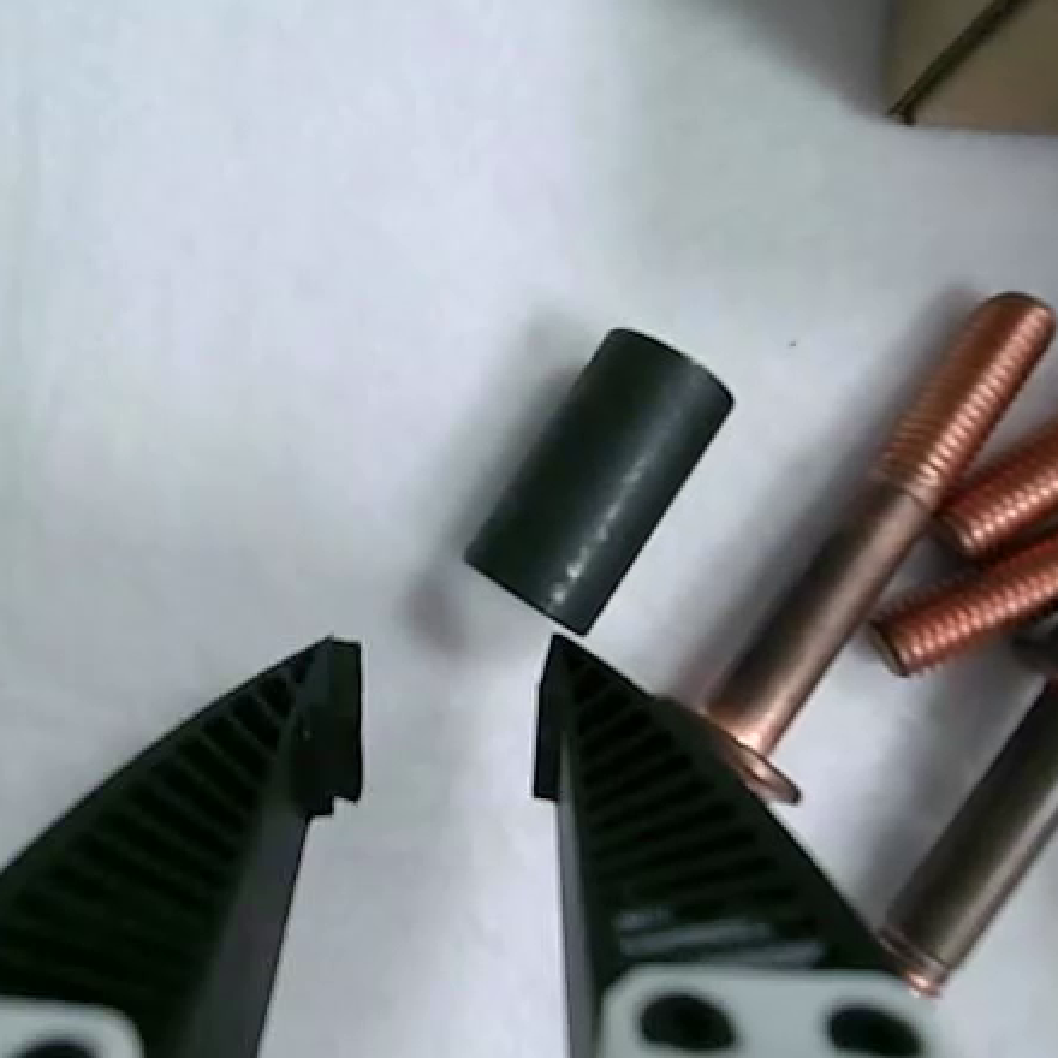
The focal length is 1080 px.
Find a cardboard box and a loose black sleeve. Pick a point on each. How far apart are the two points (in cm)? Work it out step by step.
Cardboard box: at (1037, 42), depth ~ 11.7 cm
Loose black sleeve: at (599, 482), depth ~ 13.0 cm
Difference in the image plane ~ 6.5 cm
Depth difference = 13.0 - 11.7 = 1.3 cm
Total distance = sqrt(difference in the image plane**2 + depth difference**2) = sqrt(6.5**2 + 1.3**2) = 6.6 cm
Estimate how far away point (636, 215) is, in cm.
14.9
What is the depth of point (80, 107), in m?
0.15
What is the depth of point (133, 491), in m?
0.15
